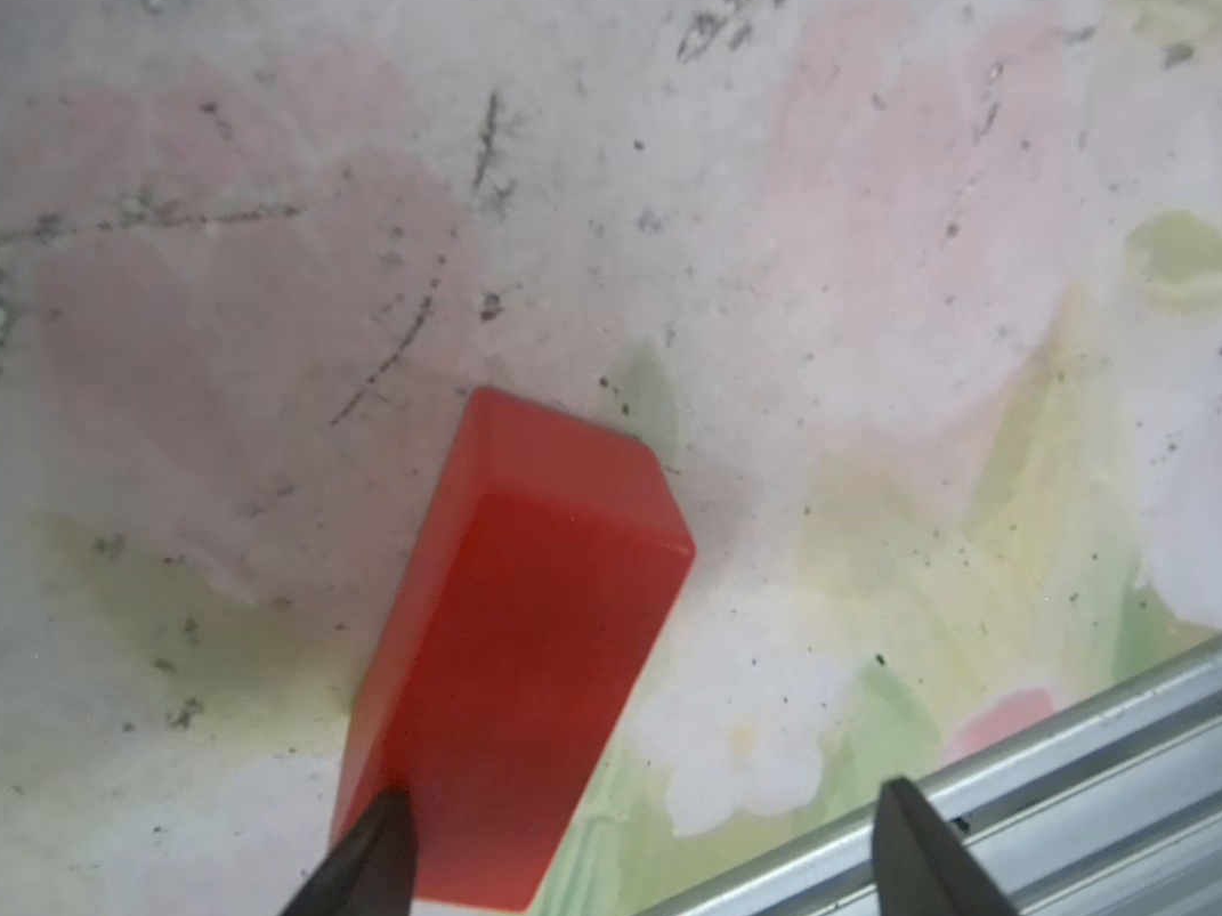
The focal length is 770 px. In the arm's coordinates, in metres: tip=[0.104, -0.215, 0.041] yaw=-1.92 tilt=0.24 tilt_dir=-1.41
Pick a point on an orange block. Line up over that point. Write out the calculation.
Orange block: pixel (550, 561)
Where the gripper would land: (602, 641)
Gap right in the image ≈ -0.010 m
Gap up in the image ≈ 0.034 m
Image right, in the arm's axes = (cos(yaw), sin(yaw)) = (cos(-1.92), sin(-1.92)) = (-0.342, -0.940)
Image up, in the arm's axes = (-sin(yaw), cos(yaw)) = (0.940, -0.342)
Move = gap right * image right + gap up * image up = -0.010 * (-0.342, -0.940) + 0.034 * (0.940, -0.342) = (0.035, -0.002) m
Target = tip + move = (0.104, -0.215) + (0.035, -0.002) = (0.139, -0.217) m
Length of the move = sqrt(0.035^2 + (-0.002)^2) = 0.035 m
Already lined up (within 0.02 m)? 0.035 >= 0.02, so no
